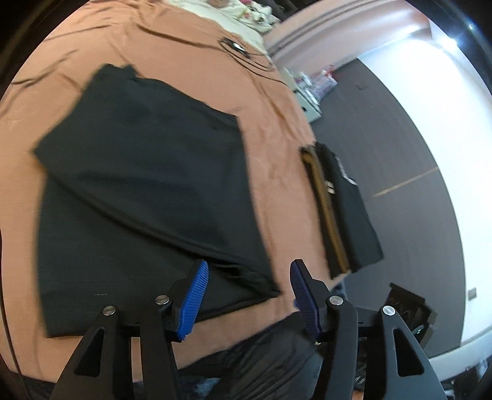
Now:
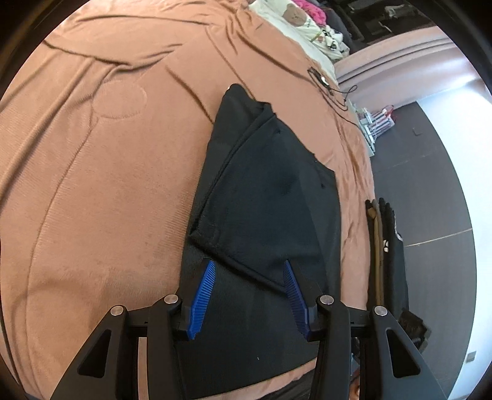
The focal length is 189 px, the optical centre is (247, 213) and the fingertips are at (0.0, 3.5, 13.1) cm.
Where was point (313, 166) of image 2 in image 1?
[199, 110]
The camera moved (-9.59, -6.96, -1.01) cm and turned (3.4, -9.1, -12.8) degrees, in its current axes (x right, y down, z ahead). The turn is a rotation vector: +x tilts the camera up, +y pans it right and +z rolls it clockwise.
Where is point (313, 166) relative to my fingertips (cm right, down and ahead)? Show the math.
In image 1: (199, 110)
Lens distortion: too large to triangulate
Depth by eye ≈ 26.8 cm
Right of the camera ≈ 10.1 cm
Down from the camera ≈ -7.2 cm
From the fingertips = (right, down, depth) - fingertips = (10.1, -7.2, 26.8) - (0.0, 3.5, 13.1) = (10.1, -10.7, 13.7) cm
Between the fingers? no
